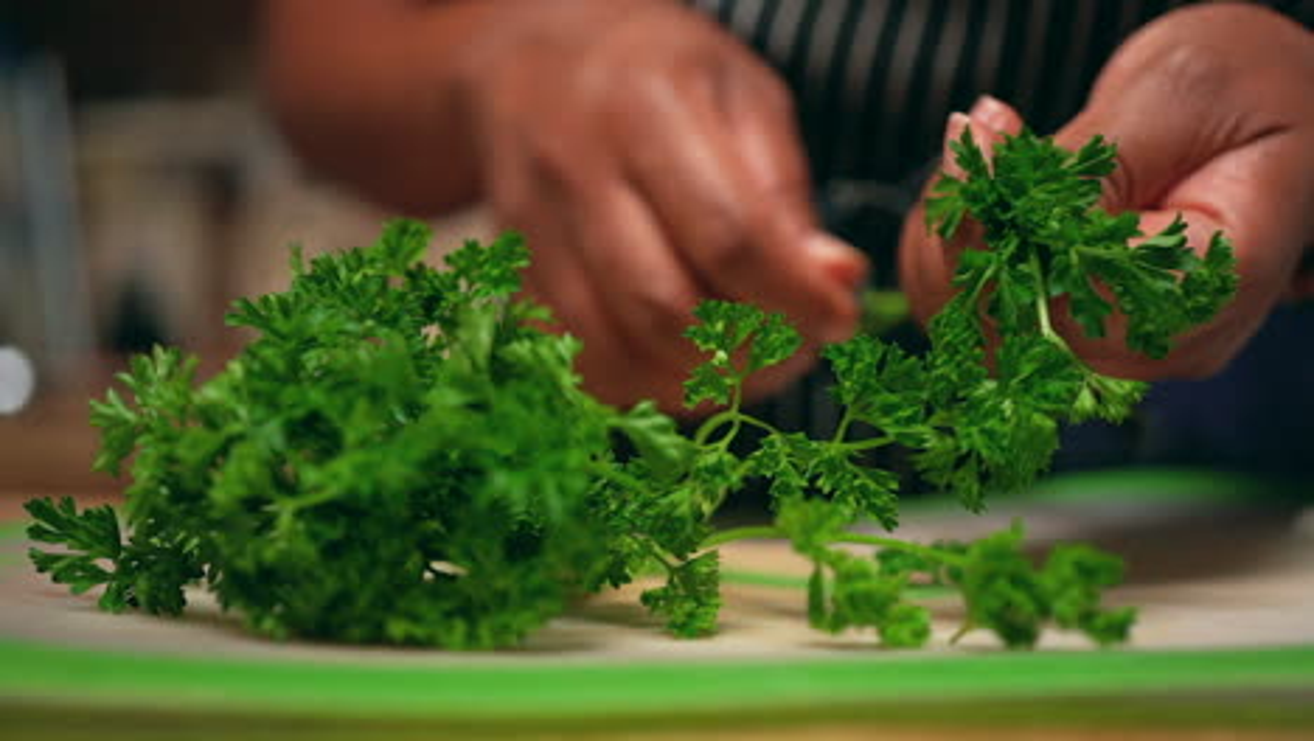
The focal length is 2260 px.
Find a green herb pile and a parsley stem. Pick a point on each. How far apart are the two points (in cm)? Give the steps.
Green herb pile: pixel (576, 489), depth ≈ 45.9 cm
Parsley stem: pixel (846, 537), depth ≈ 49.1 cm
Gap in the image plane ≈ 5.9 cm
Depth gap = 49.1 - 45.9 = 3.2 cm
Total distance = √(gap in the image plane² + depth gap²) = √(5.9² + 3.2²) = 6.7 cm
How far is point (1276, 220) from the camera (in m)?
0.576
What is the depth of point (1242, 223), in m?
0.569
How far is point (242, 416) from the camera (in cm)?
47.7
